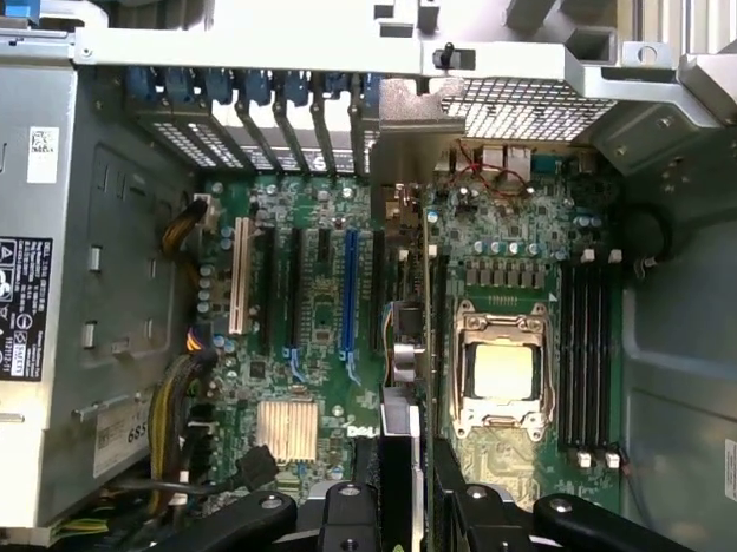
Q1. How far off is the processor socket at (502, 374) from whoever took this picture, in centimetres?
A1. 34.1 centimetres

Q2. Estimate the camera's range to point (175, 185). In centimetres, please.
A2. 32.4 centimetres

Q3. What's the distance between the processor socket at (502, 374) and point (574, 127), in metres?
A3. 0.176 metres

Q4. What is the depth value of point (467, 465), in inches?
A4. 13.5 inches

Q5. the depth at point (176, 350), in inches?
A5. 13.1 inches

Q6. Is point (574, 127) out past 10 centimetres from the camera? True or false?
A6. true

